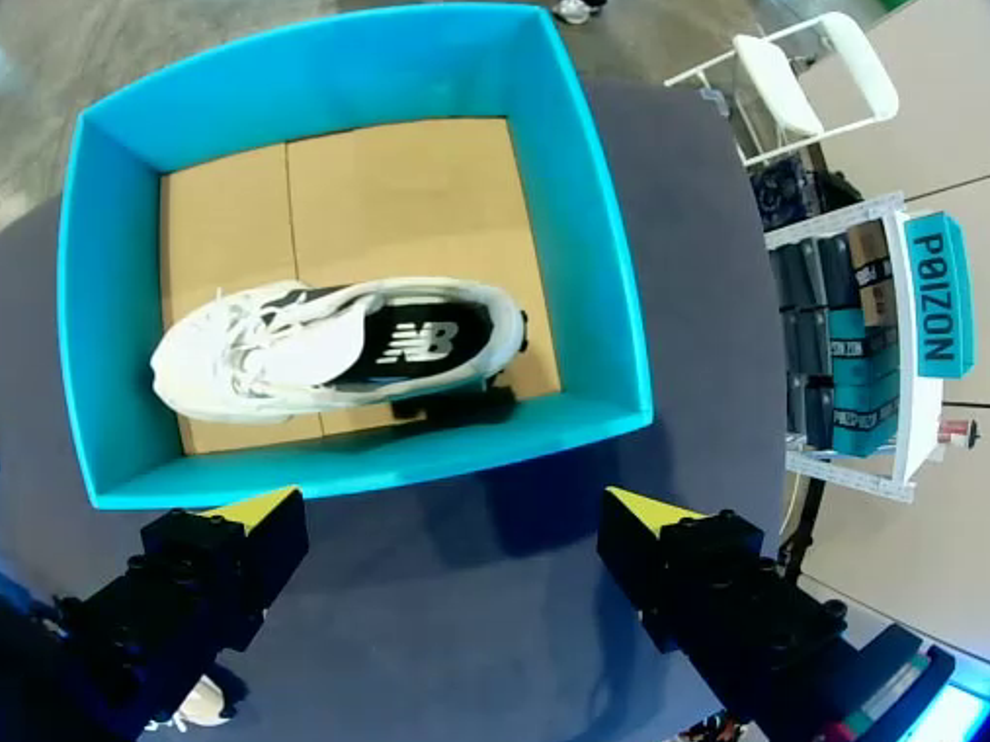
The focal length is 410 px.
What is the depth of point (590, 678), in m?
0.360
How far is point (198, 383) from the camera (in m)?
0.253
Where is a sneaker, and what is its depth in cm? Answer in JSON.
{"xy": [278, 352], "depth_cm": 23.8}
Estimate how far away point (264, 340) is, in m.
0.244
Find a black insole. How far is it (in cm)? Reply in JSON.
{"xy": [416, 342], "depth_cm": 29.6}
